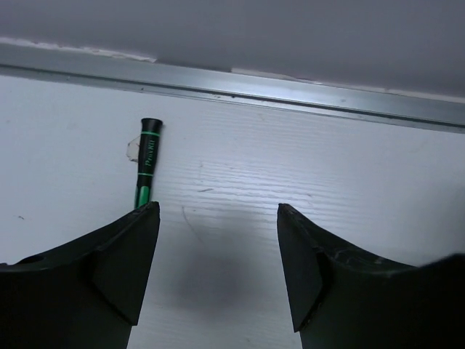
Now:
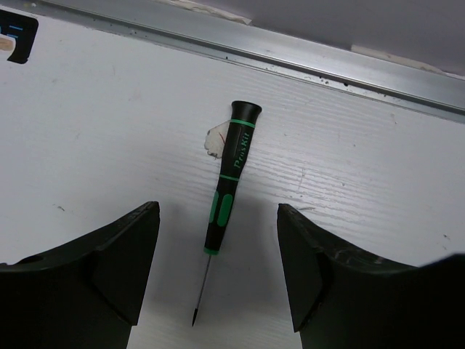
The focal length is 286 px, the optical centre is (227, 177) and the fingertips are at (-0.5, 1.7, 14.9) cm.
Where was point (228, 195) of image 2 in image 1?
[144, 187]
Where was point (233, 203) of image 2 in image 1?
[150, 193]
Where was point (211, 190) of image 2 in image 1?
[133, 186]
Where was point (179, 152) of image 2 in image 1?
[108, 161]
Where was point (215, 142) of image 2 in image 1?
[134, 150]
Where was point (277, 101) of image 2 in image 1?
[176, 115]
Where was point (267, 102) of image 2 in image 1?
[169, 116]
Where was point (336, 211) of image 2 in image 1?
[228, 188]
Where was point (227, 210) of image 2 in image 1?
[145, 198]
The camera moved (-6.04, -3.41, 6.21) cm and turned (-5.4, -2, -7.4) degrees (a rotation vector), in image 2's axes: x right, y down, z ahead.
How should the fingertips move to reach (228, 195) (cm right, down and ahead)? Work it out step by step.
Same point in image 1: (144, 187)
Lens distortion: small
With the camera's turn undone = (144, 187) rotated by (5.4, 2, 7.4) degrees = (156, 150)
Parallax in x = 156 - 228 = -72 px
Pixels from centre = 156 - 227 = -71 px
Depth = (focal length * move right - pixels from centre * move ahead) / parallax = (286 * (-6.04) - (-71) * 6.21) / (-72) = (-1727.44 - (-440.91)) / (-72) = -1286.53 / (-72) = 17.9 cm
Right of the camera = (x - centre x) * depth / focal length = (228 - 227) * 17.9 / 286 = 0.1 cm
Down from the camera = (y - centre y) * depth / focal length = (195 - 177) * 17.9 / 286 = 1.1 cm
From the fingertips = (right, down, depth) - fingertips = (0.1, 1.1, 17.9) - (-0.5, 1.7, 14.9) = (0.6, -0.6, 3.0) cm
Would the fingertips close on that exact spot? no
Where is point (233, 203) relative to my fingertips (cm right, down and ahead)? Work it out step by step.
Same point in image 1: (150, 193)
Lens distortion: small
With the camera's turn undone = (150, 193) rotated by (5.4, 2, 7.4) degrees = (161, 157)
Parallax in x = 161 - 233 = -72 px
Pixels from centre = 161 - 227 = -66 px
Depth = (focal length * move right - pixels from centre * move ahead) / parallax = (286 * (-6.04) - (-66) * 6.21) / (-72) = (-1727.44 - (-409.86)) / (-72) = -1317.58 / (-72) = 18.3 cm
Right of the camera = (x - centre x) * depth / focal length = (233 - 227) * 18.3 / 286 = 0.4 cm
Down from the camera = (y - centre y) * depth / focal length = (203 - 177) * 18.3 / 286 = 1.7 cm
From the fingertips = (right, down, depth) - fingertips = (0.4, 1.7, 18.3) - (-0.5, 1.7, 14.9) = (0.9, 0.0, 3.4) cm
Would the fingertips close on that exact spot? no
